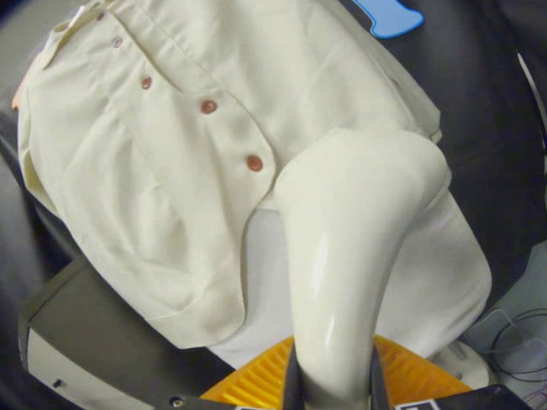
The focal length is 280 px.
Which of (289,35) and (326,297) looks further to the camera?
(289,35)

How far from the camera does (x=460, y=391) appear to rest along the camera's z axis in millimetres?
59

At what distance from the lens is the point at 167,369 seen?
28.3 cm

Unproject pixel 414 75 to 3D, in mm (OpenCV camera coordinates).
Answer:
(282, -333, 476)

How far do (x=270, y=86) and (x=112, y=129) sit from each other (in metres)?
0.175

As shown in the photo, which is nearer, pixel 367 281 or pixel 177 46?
pixel 367 281

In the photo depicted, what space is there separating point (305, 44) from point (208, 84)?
0.093 m

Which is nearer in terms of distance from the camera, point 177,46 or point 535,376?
point 177,46

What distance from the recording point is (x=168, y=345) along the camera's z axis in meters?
0.310

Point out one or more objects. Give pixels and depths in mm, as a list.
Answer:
- white garment steamer (347,246): 104 mm
- cream button-front shirt (188,137): 230 mm

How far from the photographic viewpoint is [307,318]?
10.4 centimetres

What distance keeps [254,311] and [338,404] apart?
7.36 inches

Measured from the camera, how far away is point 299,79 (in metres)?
0.209

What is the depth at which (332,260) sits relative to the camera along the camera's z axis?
4.12 inches

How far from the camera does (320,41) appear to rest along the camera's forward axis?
195mm

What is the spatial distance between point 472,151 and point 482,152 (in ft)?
0.102

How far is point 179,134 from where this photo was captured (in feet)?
0.755

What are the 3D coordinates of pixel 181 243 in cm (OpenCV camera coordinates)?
(-9.1, 4.0, 25.5)
